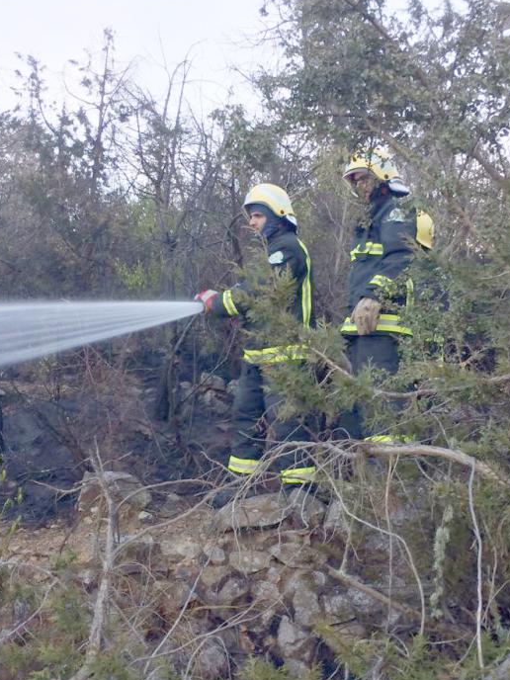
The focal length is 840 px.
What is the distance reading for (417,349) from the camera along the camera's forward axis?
3706 mm

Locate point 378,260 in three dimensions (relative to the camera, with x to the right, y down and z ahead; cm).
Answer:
(72, -47, 492)

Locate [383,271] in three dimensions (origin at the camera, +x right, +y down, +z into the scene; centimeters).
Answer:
(74, -39, 482)

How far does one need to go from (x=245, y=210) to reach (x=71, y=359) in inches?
61.5

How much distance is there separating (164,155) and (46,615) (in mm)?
3601

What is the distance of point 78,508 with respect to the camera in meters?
4.84

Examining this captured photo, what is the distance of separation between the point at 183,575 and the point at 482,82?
9.29 feet

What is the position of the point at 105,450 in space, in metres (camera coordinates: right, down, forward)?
(-0.99, 0.73, 5.49)

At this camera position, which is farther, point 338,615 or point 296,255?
point 296,255

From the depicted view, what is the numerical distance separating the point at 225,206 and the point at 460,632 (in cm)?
387

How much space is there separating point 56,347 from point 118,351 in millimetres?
473

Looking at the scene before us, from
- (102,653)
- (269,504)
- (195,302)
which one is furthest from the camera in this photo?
(195,302)

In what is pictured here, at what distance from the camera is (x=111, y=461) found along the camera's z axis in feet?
15.5

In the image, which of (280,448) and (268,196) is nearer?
(280,448)

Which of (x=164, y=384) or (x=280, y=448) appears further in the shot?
(x=164, y=384)

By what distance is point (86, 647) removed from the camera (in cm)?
302

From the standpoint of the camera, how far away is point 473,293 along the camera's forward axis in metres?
3.32

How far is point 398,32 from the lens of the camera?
15.4ft

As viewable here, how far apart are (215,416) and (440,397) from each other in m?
3.14

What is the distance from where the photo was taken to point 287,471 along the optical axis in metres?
3.79

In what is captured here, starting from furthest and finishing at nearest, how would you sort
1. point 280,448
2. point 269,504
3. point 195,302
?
point 195,302 > point 269,504 > point 280,448

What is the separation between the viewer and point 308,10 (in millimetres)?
4726

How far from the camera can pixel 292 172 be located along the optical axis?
6.09 m
